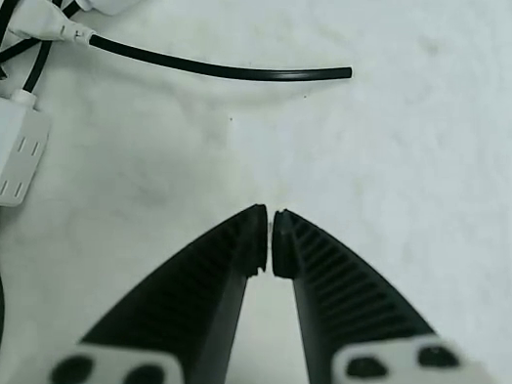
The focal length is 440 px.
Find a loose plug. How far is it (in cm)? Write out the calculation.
Position in the image: (43, 18)
Edge pixels: (15, 7), (71, 41)
Size in the image = sqrt((71 - 15)**2 + (41 - 7)**2) = 66 px
Real size ~ 3.2 cm
Depth = focal length * real size / size in the image = 440 * 3.2 / 66 = 21.3 cm
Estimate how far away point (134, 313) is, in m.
0.093
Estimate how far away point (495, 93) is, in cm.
20.3
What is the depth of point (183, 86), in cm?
22.0
